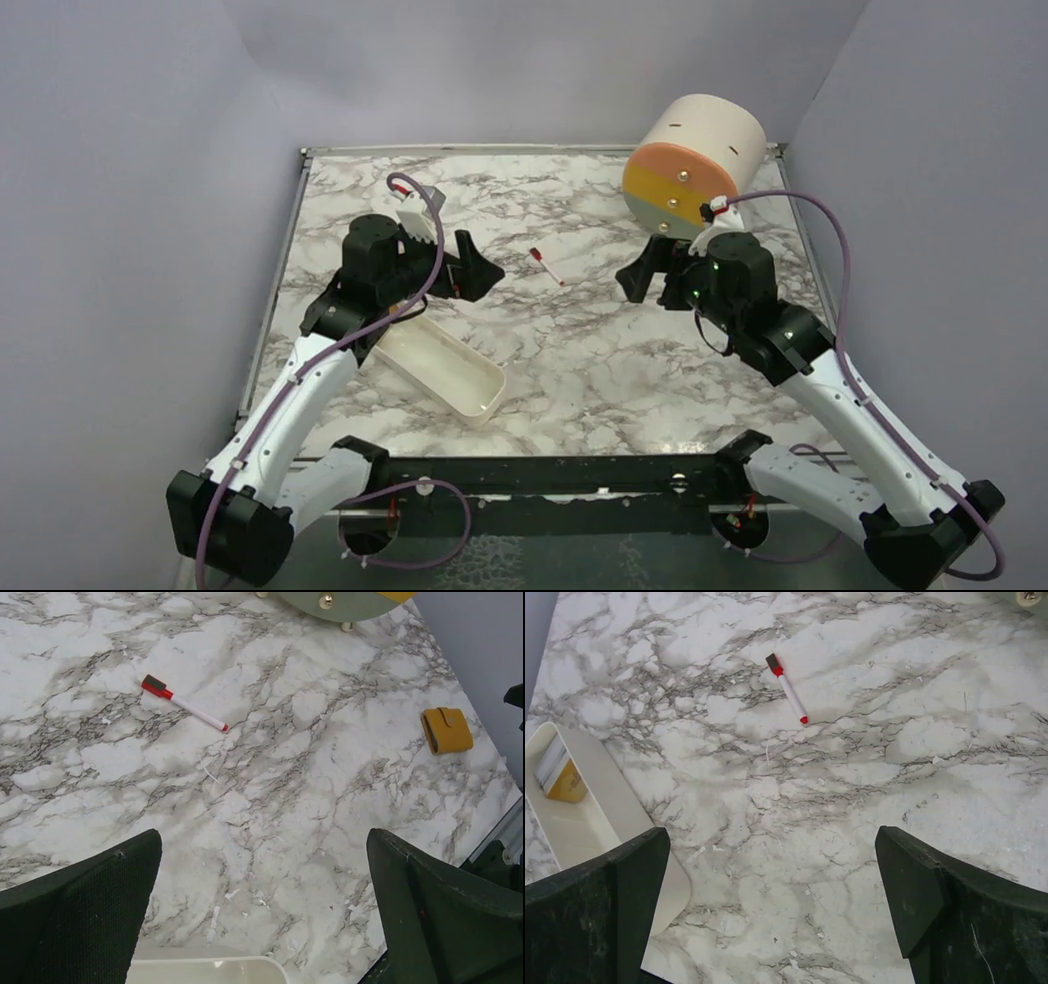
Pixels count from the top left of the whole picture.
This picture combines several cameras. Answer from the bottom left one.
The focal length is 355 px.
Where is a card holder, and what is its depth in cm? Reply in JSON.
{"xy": [447, 729], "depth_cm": 61.8}
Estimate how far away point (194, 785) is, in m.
0.390
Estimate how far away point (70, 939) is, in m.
0.084
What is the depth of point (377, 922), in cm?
45.9
